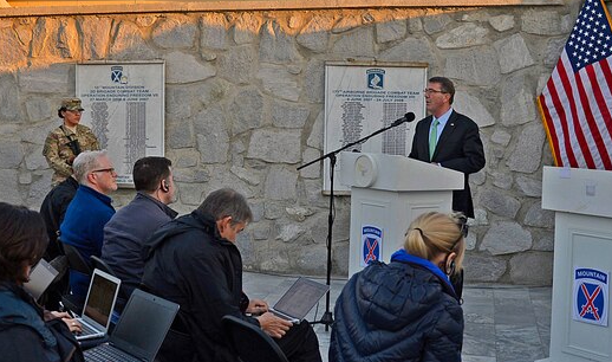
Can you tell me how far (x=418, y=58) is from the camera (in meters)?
8.57

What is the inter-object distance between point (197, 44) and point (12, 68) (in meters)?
2.01

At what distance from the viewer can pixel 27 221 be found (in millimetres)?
2942

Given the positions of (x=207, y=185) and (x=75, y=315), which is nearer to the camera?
(x=75, y=315)

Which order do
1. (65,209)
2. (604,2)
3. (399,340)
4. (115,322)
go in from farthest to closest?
(604,2)
(65,209)
(115,322)
(399,340)

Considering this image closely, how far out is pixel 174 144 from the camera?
9.17 metres

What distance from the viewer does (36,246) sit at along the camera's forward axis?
2929mm

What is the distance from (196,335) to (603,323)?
2158mm

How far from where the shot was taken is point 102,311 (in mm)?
4097

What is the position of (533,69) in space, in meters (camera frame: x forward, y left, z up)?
(8.39, -2.10, 1.03)

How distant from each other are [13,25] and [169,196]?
206 inches

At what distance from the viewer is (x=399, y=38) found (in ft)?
28.2

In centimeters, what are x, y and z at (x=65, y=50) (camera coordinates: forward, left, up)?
(937, 247, 134)

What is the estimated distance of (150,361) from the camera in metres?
3.45

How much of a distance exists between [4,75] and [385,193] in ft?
16.9

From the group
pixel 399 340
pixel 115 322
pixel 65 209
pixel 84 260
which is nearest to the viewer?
pixel 399 340

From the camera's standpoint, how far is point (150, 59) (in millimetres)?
9188

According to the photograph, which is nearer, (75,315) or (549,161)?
(75,315)

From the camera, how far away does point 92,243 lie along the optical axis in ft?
17.2

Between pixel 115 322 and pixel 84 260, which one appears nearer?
pixel 115 322

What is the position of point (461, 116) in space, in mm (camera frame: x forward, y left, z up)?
(6627, -1134, 470)

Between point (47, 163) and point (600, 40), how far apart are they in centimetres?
553

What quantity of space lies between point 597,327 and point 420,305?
2.35 meters
